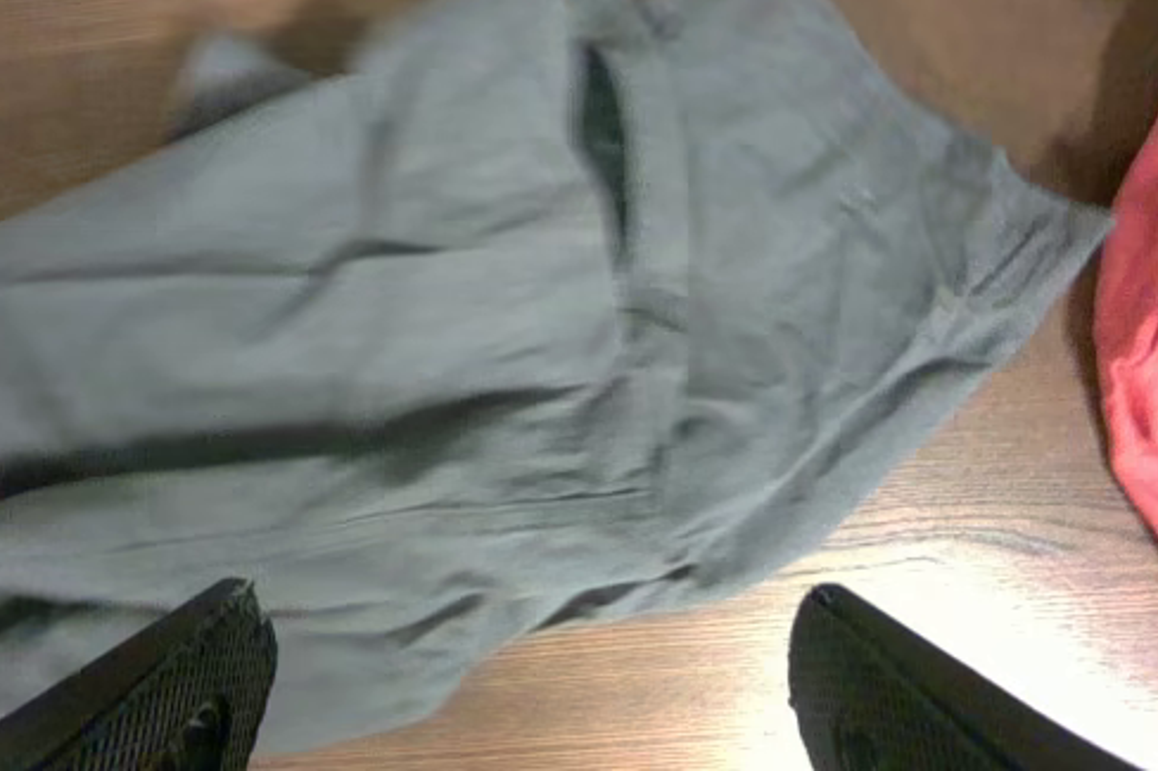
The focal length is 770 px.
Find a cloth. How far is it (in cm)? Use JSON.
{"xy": [364, 368], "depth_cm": 30.7}
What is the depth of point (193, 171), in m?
0.30
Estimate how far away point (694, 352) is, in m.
0.33
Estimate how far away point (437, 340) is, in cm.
31.0
